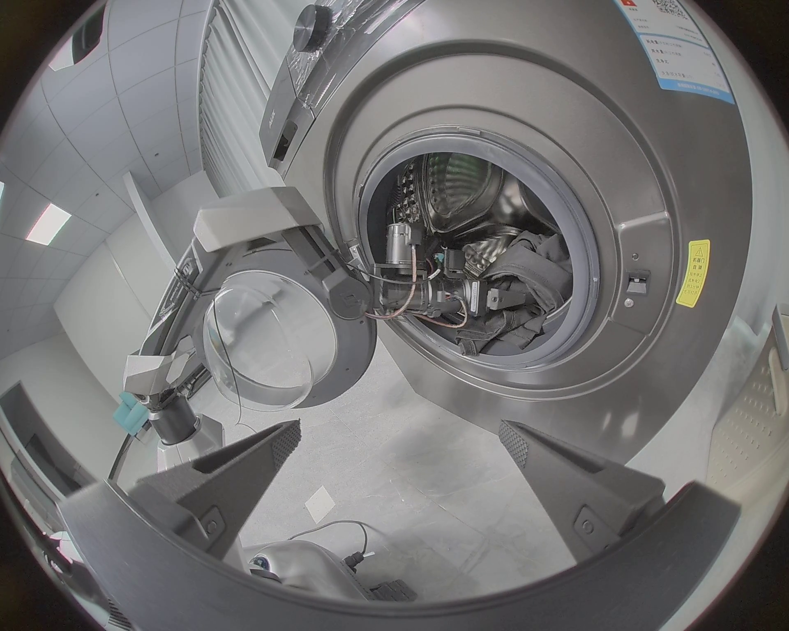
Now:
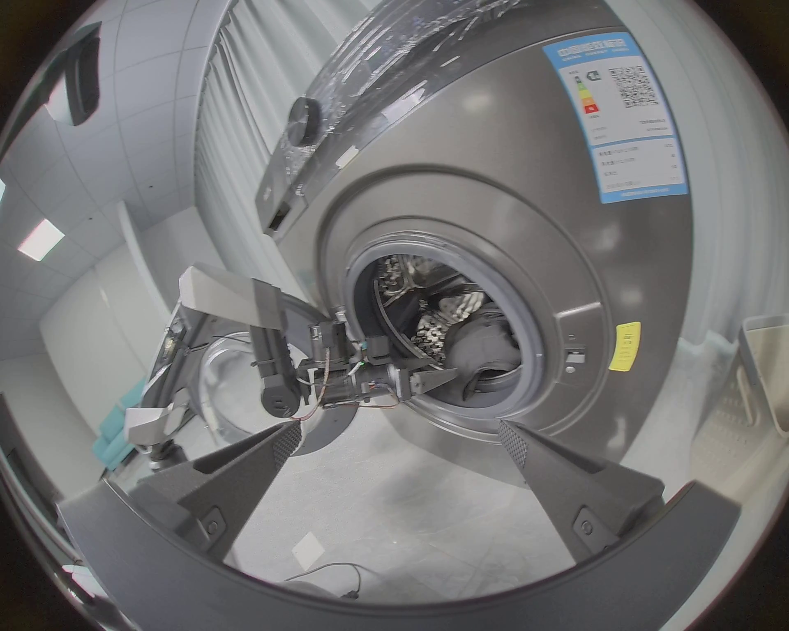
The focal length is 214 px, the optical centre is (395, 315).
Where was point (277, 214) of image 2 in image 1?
[283, 141]
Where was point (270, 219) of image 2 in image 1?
[274, 147]
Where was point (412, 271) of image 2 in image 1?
[431, 213]
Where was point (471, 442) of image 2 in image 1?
[493, 397]
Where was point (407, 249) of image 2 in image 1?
[434, 146]
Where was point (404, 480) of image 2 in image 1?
[416, 436]
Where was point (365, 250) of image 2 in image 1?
[383, 157]
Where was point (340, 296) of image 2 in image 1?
[353, 227]
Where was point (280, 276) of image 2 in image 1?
hidden
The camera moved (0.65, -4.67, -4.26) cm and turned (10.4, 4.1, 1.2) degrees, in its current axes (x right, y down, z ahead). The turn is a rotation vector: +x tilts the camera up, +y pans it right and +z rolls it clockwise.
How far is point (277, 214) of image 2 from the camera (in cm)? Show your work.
Match in image 1: (283, 141)
Lens distortion: too large to triangulate
Estimated depth ≈ 32.7 cm
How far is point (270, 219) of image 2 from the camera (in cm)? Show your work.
Match in image 1: (274, 147)
Lens distortion: too large to triangulate
Estimated depth ≈ 34.5 cm
